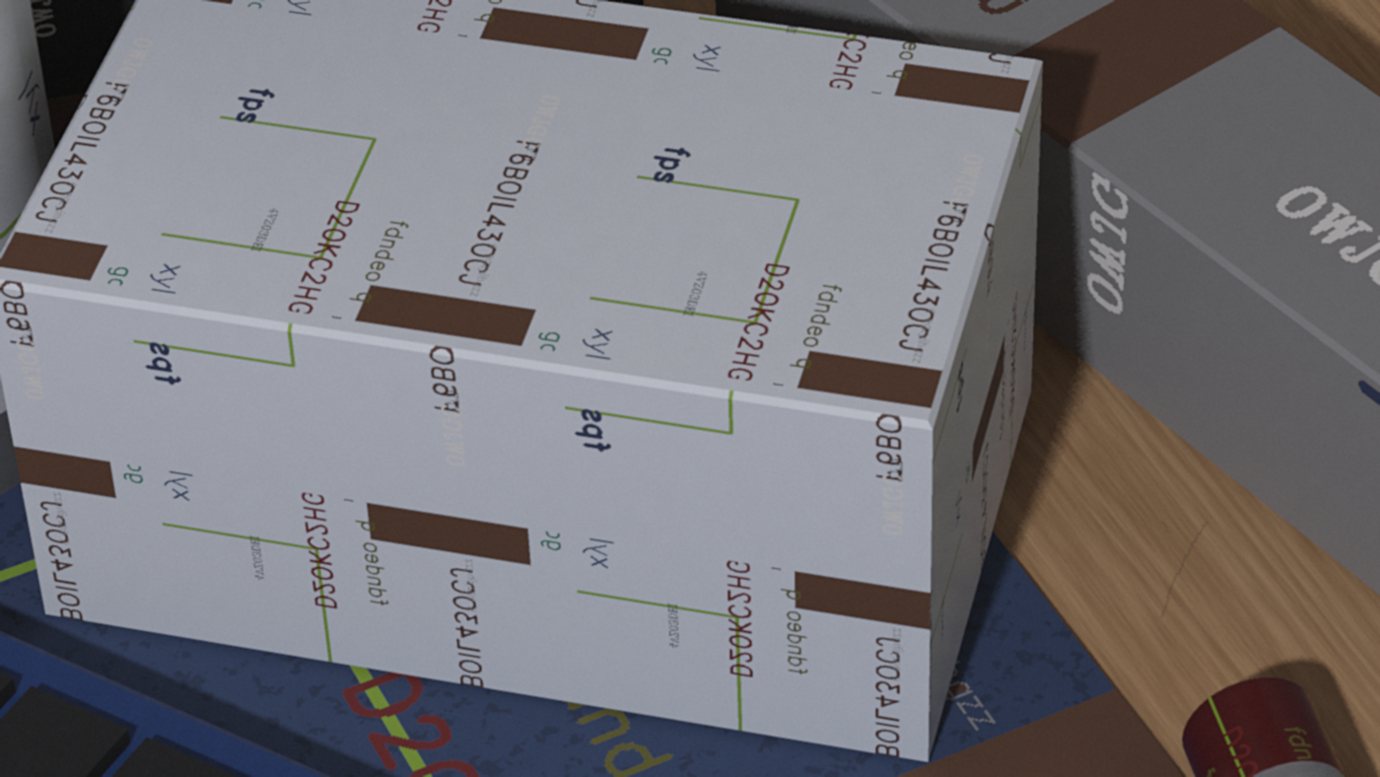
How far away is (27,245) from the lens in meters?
0.58

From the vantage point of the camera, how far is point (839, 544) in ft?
1.88

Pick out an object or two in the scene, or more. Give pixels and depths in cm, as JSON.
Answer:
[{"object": "box", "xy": [534, 350], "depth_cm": 56.6}]

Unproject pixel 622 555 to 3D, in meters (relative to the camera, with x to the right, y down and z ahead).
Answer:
(-0.009, 0.022, 0.585)

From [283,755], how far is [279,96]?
0.298 ft

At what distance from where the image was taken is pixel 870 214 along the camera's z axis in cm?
58.4

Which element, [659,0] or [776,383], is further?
[659,0]

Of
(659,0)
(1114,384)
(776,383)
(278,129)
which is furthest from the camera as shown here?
(659,0)

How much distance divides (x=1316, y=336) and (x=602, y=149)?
0.333 feet

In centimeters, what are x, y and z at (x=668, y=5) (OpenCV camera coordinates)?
(-0.3, -6.3, 72.2)

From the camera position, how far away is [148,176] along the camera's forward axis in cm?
59.3

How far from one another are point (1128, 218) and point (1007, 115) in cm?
3.9

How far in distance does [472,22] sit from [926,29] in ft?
0.25

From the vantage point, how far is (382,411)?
57.7 cm

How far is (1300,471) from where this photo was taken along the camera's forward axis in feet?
2.04

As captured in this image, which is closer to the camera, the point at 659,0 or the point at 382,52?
the point at 382,52

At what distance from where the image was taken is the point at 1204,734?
58.3cm

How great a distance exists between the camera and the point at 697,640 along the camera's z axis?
0.59m
